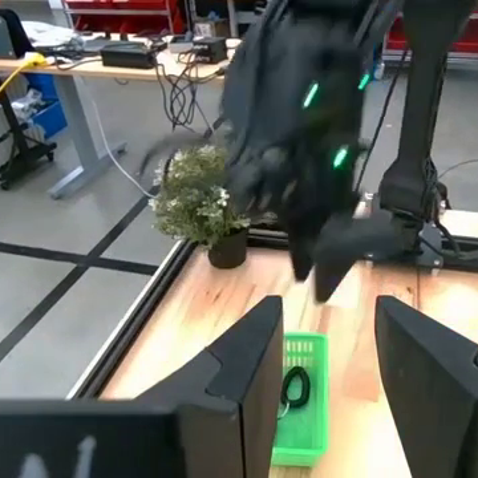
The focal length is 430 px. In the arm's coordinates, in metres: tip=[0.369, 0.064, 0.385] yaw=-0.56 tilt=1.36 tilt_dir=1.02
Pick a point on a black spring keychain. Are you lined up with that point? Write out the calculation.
Black spring keychain: pixel (292, 404)
Going straight down, the gripper lands: below the picture
Offset right in the picture ≈ -0.018 m
Offset up in the picture ≈ 0.254 m
Picture right, in the arm's axes = (cos(yaw), sin(yaw)) = (cos(-0.56), sin(-0.56)) = (0.847, -0.531)
Picture up, in the arm's axes = (-sin(yaw), cos(yaw)) = (0.531, 0.847)
Move = offset right × picture right + offset up × picture up = -0.018 × (0.847, -0.531) + 0.254 × (0.531, 0.847) = (0.120, 0.225) m
Goal = tip + move = (0.369, 0.064) + (0.120, 0.225) = (0.489, 0.289) m
Length of the move = √(0.120² + 0.225²) = 0.255 m
Lined up (within 0.02 m)? 0.255 ≥ 0.02, so no
